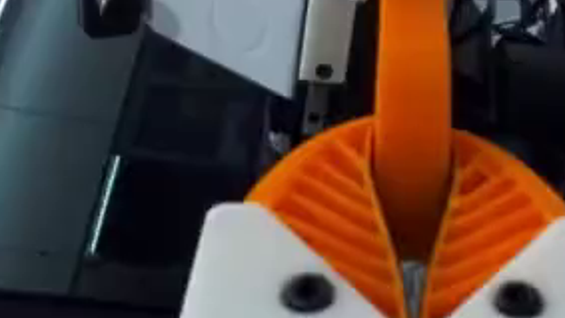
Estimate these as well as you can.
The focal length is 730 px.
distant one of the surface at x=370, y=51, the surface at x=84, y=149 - The surface at x=84, y=149
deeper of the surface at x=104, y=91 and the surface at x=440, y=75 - The surface at x=104, y=91
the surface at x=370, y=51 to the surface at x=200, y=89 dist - 11.9 feet
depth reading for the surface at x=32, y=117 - 12.4 feet
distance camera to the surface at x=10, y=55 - 12.6 feet
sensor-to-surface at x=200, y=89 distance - 12.7 feet
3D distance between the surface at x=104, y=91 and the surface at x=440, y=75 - 12.5 feet
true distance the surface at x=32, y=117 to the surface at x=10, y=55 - 1.1 feet
